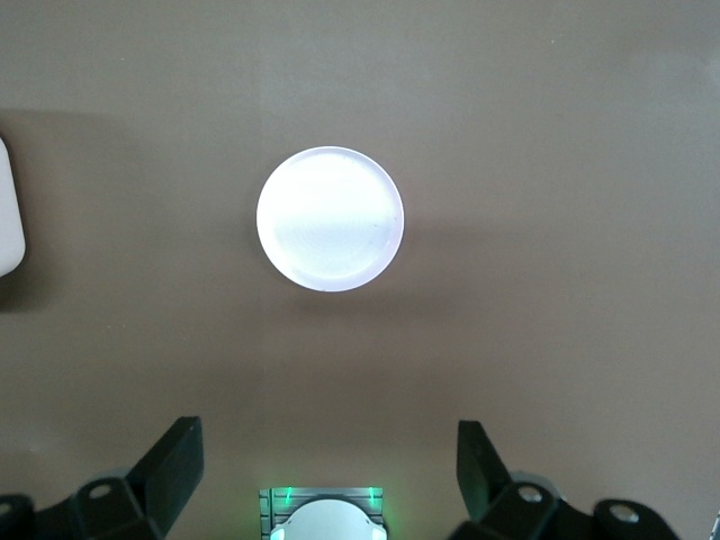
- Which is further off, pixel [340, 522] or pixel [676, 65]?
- pixel [340, 522]
